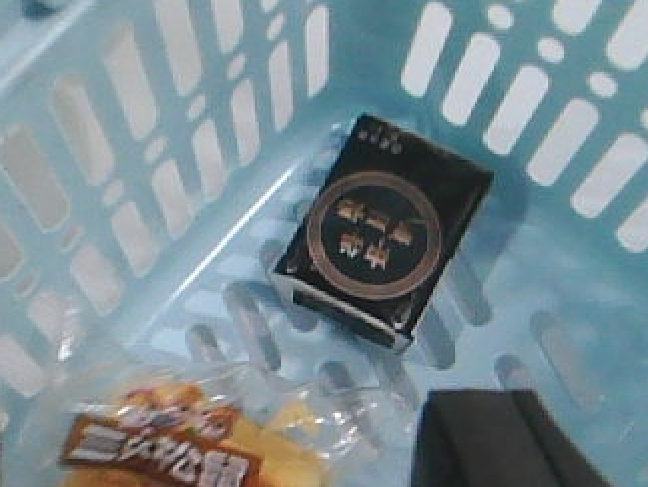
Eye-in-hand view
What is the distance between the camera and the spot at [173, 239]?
356mm.
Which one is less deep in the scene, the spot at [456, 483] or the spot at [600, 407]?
The spot at [456, 483].
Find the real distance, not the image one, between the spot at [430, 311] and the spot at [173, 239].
100mm.
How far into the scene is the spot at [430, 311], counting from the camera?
375mm.
